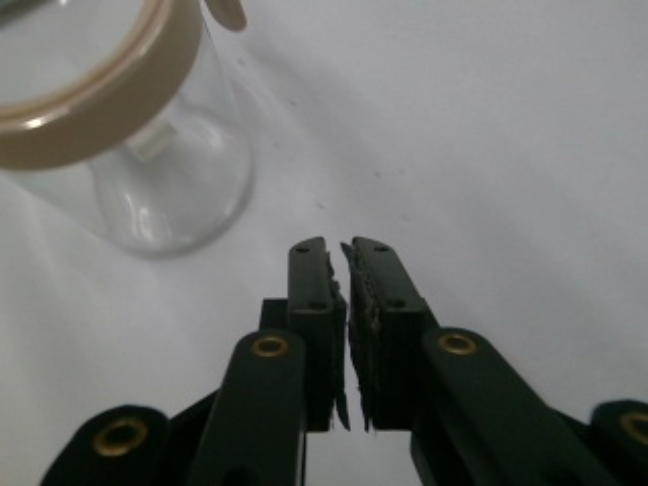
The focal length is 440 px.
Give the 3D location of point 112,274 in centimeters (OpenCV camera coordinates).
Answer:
(-8.8, 1.3, 17.8)

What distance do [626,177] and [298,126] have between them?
135 millimetres

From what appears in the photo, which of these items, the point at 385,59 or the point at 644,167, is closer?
the point at 644,167

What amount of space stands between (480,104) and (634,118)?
6.2cm

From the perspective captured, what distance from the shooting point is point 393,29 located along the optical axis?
0.694 feet

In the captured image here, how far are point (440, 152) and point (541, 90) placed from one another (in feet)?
0.178

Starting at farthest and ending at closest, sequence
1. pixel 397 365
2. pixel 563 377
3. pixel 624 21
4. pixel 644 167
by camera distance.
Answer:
pixel 624 21 → pixel 644 167 → pixel 563 377 → pixel 397 365

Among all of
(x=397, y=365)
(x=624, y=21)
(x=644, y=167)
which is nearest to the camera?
(x=397, y=365)

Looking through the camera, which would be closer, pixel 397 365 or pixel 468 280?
pixel 397 365

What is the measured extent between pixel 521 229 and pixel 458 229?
0.024m

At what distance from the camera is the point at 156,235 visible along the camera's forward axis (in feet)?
0.598

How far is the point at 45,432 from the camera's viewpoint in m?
0.158

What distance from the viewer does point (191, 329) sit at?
6.63 inches

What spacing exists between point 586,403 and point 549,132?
10.7cm

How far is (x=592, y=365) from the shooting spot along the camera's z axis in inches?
6.21

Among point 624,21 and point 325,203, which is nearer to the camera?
point 325,203

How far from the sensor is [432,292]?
6.64 inches

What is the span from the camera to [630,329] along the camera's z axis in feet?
0.529

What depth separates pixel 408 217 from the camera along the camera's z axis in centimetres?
17.9

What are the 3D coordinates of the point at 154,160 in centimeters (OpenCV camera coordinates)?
(-7.5, -3.6, 19.1)

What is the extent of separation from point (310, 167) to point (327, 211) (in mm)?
22

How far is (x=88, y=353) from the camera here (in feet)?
0.548

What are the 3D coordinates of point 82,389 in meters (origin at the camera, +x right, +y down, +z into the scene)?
(-0.092, 0.056, 0.162)
